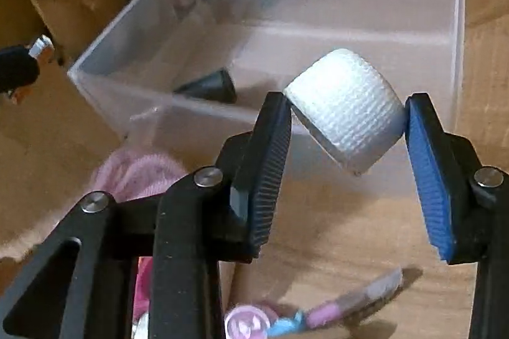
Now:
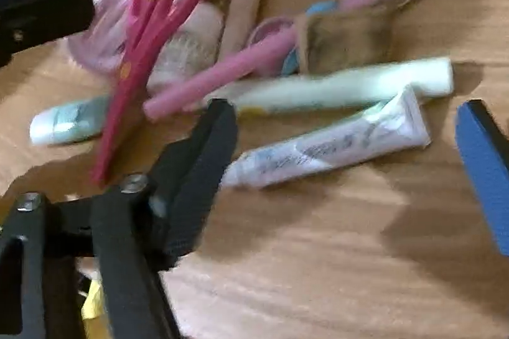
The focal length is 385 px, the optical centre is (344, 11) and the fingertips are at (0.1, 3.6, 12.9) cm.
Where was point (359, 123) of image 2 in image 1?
out of view
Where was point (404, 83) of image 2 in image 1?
out of view
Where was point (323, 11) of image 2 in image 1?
[291, 331]
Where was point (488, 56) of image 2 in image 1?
out of view
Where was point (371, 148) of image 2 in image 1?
out of view
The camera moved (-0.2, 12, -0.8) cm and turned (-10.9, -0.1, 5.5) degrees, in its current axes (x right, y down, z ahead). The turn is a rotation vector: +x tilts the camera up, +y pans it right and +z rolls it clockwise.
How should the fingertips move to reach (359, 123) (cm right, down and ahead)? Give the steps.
Same point in image 1: out of view, so can't triangulate
Depth by eye: about 13.4 cm
Right of the camera = (x - centre x) * depth / focal length = (359 - 344) * 13.4 / 385 = 0.5 cm
Down from the camera = (y - centre y) * depth / focal length = (123 - 11) * 13.4 / 385 = 3.9 cm
Offset = (right, down, depth) - fingertips = (0.5, 3.9, 13.4) - (0.1, 3.6, 12.9) = (0.4, 0.3, 0.5) cm
Between the fingers? yes
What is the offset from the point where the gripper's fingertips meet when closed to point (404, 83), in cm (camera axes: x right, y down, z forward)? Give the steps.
Same point in image 1: out of view, so can't triangulate
Depth by eye: about 14.4 cm
Right of the camera = (x - centre x) * depth / focal length = (404 - 344) * 14.4 / 385 = 2.2 cm
Down from the camera = (y - centre y) * depth / focal length = (83 - 11) * 14.4 / 385 = 2.7 cm
Offset = (right, down, depth) - fingertips = (2.2, 2.7, 14.4) - (0.1, 3.6, 12.9) = (2.1, -0.9, 1.5) cm
Between the fingers? no
